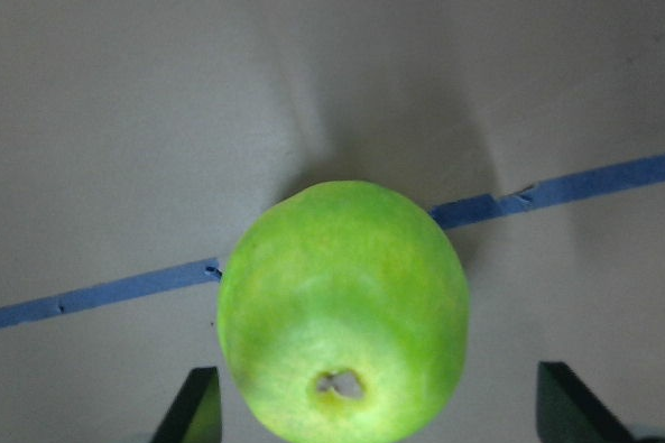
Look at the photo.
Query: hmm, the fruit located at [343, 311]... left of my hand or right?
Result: Left
